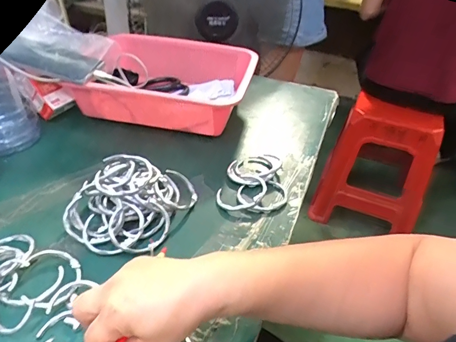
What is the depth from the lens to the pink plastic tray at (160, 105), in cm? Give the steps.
Edges: (61, 83), (232, 109)
True span across the line of sight ≈ 29.9 cm
Apparent span = √((232 - 61)² + (109 - 83)²) = 173 px
Focal length ≈ 360 px
Distance = focal length · true span / apparent span = 360 · 29.9 / 173 = 62.2 cm
